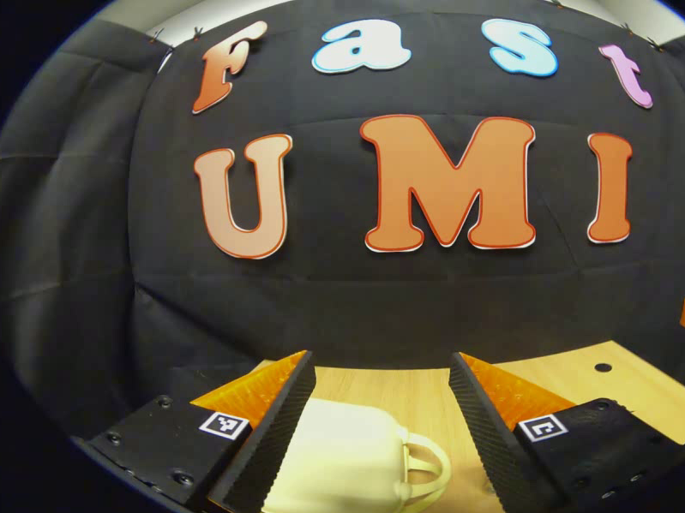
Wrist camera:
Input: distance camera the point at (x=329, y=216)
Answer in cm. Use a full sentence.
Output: The point at (x=329, y=216) appears at a camera distance of 57.3 cm.
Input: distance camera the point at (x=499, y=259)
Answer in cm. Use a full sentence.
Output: The point at (x=499, y=259) appears at a camera distance of 51.0 cm.
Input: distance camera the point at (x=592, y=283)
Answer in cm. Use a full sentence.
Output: The point at (x=592, y=283) appears at a camera distance of 45.0 cm.
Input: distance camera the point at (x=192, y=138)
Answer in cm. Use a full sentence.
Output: The point at (x=192, y=138) appears at a camera distance of 59.1 cm.
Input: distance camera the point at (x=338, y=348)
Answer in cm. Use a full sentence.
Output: The point at (x=338, y=348) appears at a camera distance of 70.7 cm.
